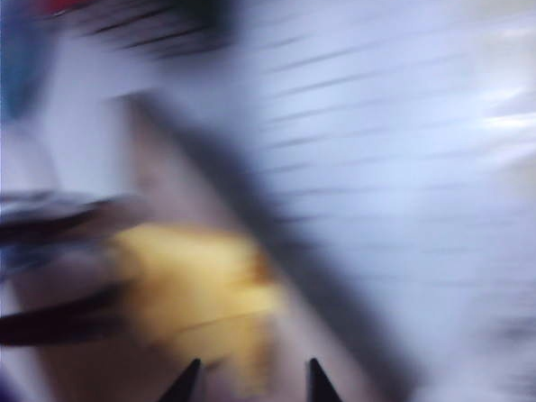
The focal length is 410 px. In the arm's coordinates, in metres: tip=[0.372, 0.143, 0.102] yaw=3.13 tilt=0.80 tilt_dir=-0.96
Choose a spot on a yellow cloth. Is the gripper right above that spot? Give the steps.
Yellow cloth: at (198, 293)
Spot straight below the gripper: (360, 315)
Error right in the picture ≈ -0.062 m
Error up in the picture ≈ 0.004 m
Picture right, in the arm's axes = (cos(yaw), sin(yaw)) = (cos(3.13), sin(3.13)) = (-1.000, 0.012)
Picture up, in the arm's axes = (-sin(yaw), cos(yaw)) = (-0.012, -1.000)
Move = error right × picture right + error up × picture up = -0.062 × (-1.000, 0.012) + 0.004 × (-0.012, -1.000) = (0.062, -0.005) m
New position = tip + move = (0.372, 0.143) + (0.062, -0.005) = (0.434, 0.138) m
Length of the move = √(0.062² + (-0.005)²) = 0.062 m
Lined up (within 0.02 m)? 0.062 ≥ 0.02, so no
